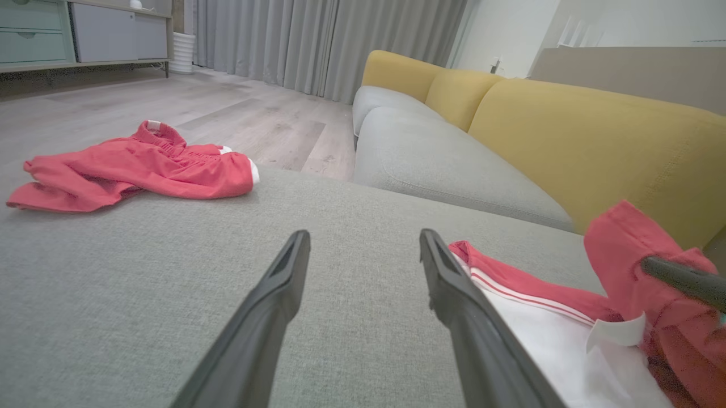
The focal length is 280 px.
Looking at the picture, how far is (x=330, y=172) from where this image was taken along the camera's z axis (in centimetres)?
144.0

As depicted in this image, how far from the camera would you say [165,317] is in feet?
0.601

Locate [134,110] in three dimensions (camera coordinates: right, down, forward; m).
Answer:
(-1.311, -0.604, 1.536)

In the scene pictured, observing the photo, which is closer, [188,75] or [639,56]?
[639,56]

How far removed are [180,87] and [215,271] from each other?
266.3cm

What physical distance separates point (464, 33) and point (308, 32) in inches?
69.24

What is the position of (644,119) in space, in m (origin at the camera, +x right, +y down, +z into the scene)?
(0.706, -0.242, 0.660)

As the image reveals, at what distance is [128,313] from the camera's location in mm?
179

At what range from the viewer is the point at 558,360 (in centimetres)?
20.7

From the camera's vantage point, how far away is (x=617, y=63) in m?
1.091

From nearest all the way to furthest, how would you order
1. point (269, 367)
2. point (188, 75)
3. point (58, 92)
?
point (269, 367) < point (58, 92) < point (188, 75)

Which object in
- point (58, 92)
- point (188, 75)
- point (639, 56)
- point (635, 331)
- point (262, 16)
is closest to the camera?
point (635, 331)

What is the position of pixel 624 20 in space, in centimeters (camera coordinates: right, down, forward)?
(138.7, -103.8, 137.0)

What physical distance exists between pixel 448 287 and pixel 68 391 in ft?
0.679

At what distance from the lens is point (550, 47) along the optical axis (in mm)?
1606

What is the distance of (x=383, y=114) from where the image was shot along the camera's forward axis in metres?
1.319

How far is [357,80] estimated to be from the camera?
344.7cm

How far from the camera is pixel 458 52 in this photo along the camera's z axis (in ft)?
10.008

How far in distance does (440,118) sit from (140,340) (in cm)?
184.7

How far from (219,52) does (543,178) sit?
381.4 cm

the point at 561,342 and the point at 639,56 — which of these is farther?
the point at 639,56

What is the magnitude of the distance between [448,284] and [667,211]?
88.4cm

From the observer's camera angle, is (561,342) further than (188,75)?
No
